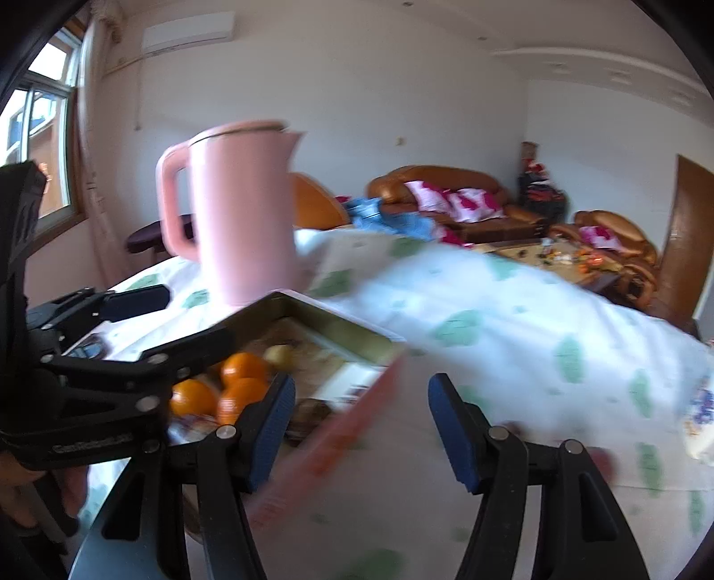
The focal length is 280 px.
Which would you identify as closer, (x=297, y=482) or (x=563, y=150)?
(x=297, y=482)

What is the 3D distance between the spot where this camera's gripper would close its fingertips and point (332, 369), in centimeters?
11.9

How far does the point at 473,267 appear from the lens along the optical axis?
0.327 metres

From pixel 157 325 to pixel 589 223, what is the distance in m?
3.997

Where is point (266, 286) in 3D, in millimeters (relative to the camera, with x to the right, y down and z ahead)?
(-114, -25, 319)

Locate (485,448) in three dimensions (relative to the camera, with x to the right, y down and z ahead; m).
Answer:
(0.036, 0.041, 0.066)

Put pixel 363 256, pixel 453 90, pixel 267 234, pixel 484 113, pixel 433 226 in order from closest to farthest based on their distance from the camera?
1. pixel 267 234
2. pixel 363 256
3. pixel 433 226
4. pixel 453 90
5. pixel 484 113

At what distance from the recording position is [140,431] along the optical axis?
60 mm

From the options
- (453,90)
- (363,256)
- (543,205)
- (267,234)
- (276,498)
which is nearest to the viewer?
(276,498)

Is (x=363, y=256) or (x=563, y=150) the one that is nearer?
(x=363, y=256)

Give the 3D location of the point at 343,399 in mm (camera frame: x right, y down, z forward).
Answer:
(-14, 75, 216)

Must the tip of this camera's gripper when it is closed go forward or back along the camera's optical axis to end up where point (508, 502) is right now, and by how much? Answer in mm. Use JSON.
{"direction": "back", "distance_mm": 85}

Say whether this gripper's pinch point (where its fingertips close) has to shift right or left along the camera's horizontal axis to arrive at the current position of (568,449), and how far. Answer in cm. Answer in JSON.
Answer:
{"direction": "right", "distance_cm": 6.2}

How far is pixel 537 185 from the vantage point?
3.012 m

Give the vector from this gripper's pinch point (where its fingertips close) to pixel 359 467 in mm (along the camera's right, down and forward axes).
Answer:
(-2, 74, 37)

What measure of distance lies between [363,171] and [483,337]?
259.4cm

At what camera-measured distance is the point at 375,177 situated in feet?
8.428

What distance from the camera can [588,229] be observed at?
2.271 m

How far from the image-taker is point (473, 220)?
2324mm

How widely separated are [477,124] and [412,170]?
1.425 metres

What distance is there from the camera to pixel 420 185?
2.317 m

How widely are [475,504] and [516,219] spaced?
3.359 meters

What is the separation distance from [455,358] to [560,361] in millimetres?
132

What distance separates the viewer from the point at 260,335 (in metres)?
0.272

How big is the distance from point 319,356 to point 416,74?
10.727ft

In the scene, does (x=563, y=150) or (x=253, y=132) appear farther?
(x=563, y=150)

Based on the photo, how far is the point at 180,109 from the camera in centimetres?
142.5
